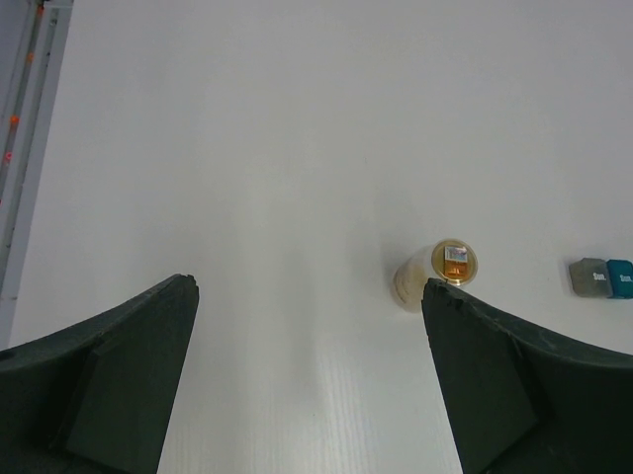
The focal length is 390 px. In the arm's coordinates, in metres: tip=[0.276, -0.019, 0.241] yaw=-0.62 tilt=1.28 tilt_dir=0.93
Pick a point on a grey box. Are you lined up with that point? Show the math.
Grey box: at (589, 274)
Spot straight below the gripper: (290, 353)
Error right in the image ~ 0.298 m
Error up in the image ~ 0.074 m
Image right, in the arm's axes = (cos(yaw), sin(yaw)) = (cos(-0.62), sin(-0.62)) = (0.814, -0.581)
Image up, in the arm's axes = (-sin(yaw), cos(yaw)) = (0.581, 0.814)
Move = error right * image right + error up * image up = 0.298 * (0.814, -0.581) + 0.074 * (0.581, 0.814) = (0.286, -0.113) m
New position = tip + move = (0.276, -0.019) + (0.286, -0.113) = (0.562, -0.132) m
Distance to move = sqrt(0.286**2 + (-0.113)**2) = 0.308 m
Lined up (within 0.02 m)? 0.308 >= 0.02, so no
